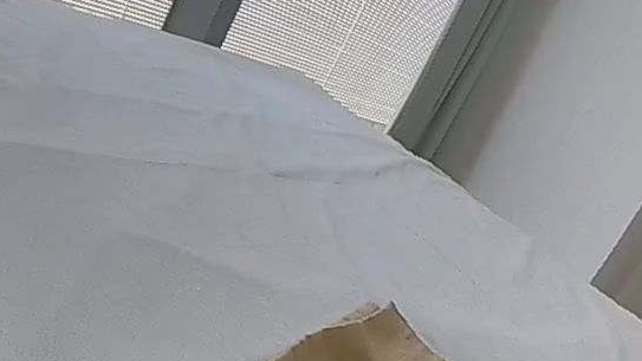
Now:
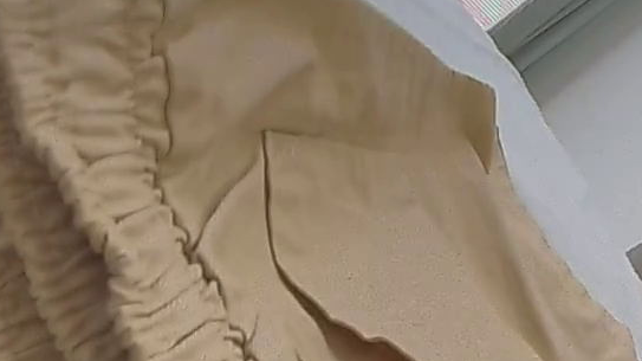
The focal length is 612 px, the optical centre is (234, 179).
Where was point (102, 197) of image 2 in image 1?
out of view
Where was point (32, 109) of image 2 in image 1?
out of view
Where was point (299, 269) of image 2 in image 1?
out of view
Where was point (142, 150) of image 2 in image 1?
out of view
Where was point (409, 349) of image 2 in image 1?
out of view
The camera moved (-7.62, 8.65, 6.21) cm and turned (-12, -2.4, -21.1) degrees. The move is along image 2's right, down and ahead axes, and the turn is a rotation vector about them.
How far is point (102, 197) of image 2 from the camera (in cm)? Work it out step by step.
In image 1: out of view, so can't triangulate
Depth by eye ~ 9.4 cm
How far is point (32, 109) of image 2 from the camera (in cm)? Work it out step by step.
In image 1: out of view, so can't triangulate
Depth by eye ~ 9.3 cm
